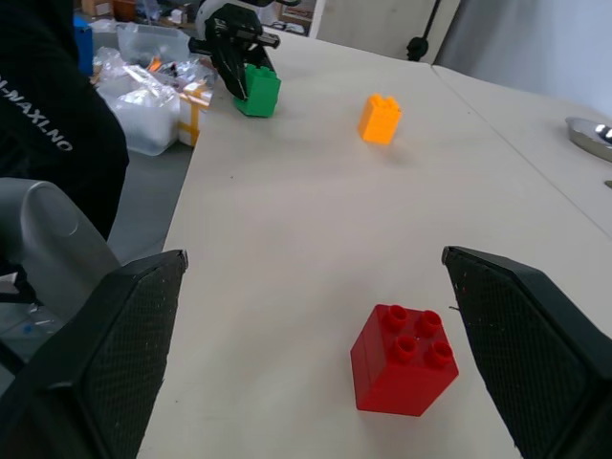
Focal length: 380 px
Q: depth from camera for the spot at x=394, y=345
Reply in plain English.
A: It's about 5.7 inches away.
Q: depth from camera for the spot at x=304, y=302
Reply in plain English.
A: It's about 8.2 inches away.
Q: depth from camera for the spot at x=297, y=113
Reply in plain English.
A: It's about 16.3 inches away.
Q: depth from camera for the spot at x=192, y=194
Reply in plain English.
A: It's about 10.3 inches away.
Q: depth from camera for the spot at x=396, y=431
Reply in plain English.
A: It's about 6.4 inches away.
